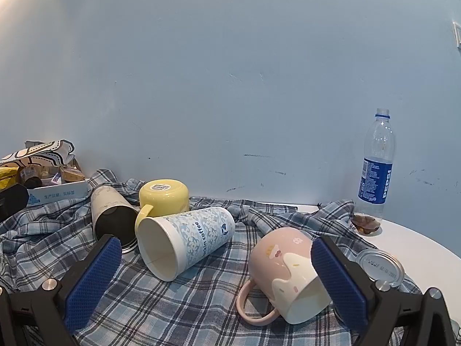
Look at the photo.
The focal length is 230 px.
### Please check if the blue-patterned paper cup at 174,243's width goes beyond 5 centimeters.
Yes

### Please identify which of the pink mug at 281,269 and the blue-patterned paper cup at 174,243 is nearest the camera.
pink mug

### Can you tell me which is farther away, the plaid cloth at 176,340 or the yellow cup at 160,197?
yellow cup

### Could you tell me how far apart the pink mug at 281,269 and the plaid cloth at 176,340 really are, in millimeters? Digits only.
131

